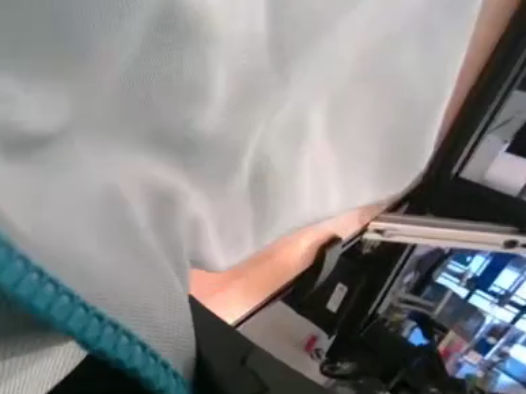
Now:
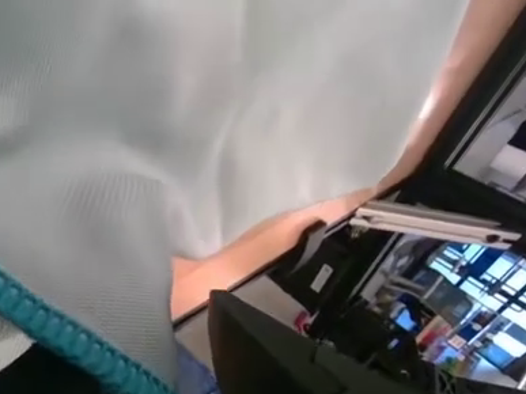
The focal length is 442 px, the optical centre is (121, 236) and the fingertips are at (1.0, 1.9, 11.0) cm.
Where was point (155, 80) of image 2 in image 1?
[189, 81]
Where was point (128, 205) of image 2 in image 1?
[157, 219]
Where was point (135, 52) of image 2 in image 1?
[170, 50]
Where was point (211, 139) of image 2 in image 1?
[242, 146]
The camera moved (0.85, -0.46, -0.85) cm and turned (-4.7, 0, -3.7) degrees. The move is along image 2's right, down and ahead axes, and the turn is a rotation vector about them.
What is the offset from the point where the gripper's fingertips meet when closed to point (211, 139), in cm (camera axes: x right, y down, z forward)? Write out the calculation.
Same point in image 1: (242, 146)
Lens distortion: small
Corrected for the turn = (242, 146) rotated by (4.7, 0, 3.7) degrees = (251, 116)
Disparity in x = 251 - 211 = 40 px
Pixels from centre = 251 - 121 = 130 px
Depth = (focal length * move right - pixels from centre * move ahead) / disparity = (442 * 0.85 - 130 * (-0.85)) / 40 = (375.7 - (-110.5)) / 40 = 486.2 / 40 = 12.2 cm
Right of the camera = (x - centre x) * depth / focal length = (211 - 121) * 12.2 / 442 = 2.5 cm
Down from the camera = (y - centre y) * depth / focal length = (139 - 236) * 12.2 / 442 = -2.7 cm
Offset = (right, down, depth) - fingertips = (2.5, -2.7, 12.2) - (1.0, 1.9, 11.0) = (1.5, -4.6, 1.2) cm
Would the fingertips close on that exact spot? no
